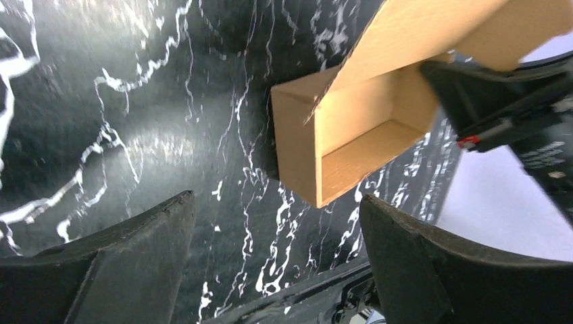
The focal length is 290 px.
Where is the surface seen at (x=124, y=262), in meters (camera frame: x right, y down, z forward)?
(-0.045, 0.028, 0.083)

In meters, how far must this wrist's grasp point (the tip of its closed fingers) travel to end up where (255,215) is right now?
0.13

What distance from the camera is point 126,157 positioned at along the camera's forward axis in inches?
7.05

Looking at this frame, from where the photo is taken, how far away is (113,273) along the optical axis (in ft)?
0.25

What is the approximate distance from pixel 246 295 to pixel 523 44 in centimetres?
33.0

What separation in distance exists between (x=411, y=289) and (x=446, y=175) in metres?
0.60

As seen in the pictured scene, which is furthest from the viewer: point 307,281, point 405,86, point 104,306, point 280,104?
point 307,281

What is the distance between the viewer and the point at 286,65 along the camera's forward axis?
23.9 centimetres

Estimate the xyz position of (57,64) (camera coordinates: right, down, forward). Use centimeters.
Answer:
(-11.1, -5.0, 14.3)

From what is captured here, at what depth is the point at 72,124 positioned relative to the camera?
15.5 cm

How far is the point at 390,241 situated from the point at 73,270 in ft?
0.32

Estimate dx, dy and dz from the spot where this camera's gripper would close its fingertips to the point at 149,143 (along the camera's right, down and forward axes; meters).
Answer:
(-0.081, -0.031, 0.036)

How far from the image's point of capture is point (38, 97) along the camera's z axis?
0.14m

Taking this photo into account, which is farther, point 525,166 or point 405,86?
point 405,86

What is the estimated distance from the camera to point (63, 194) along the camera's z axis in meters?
0.16

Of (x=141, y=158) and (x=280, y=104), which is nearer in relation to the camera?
(x=141, y=158)

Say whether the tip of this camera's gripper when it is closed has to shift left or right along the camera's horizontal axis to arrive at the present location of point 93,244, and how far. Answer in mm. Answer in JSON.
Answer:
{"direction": "left", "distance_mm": 50}

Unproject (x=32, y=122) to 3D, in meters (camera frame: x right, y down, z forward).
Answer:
(-0.124, -0.021, 0.144)

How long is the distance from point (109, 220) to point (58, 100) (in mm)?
77

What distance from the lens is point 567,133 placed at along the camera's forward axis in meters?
0.22

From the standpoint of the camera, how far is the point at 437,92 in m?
0.29

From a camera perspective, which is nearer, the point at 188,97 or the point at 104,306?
the point at 104,306

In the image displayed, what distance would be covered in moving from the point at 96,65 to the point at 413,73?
0.29 metres

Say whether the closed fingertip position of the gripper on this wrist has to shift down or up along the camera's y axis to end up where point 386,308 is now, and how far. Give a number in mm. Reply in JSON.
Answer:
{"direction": "down", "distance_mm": 37}

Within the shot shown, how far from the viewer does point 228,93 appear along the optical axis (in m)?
0.21

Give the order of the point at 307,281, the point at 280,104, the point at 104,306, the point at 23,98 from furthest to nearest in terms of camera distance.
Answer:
the point at 307,281
the point at 280,104
the point at 23,98
the point at 104,306

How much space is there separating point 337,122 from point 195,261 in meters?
0.18
